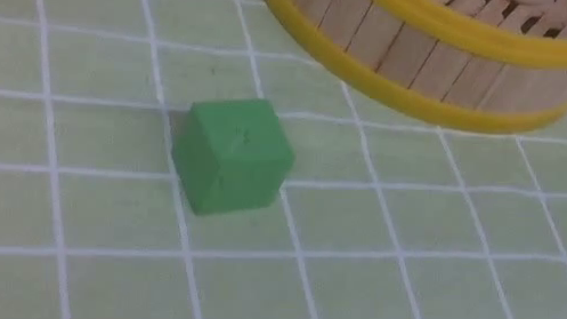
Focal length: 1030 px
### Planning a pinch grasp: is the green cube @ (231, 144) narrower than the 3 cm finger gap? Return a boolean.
false

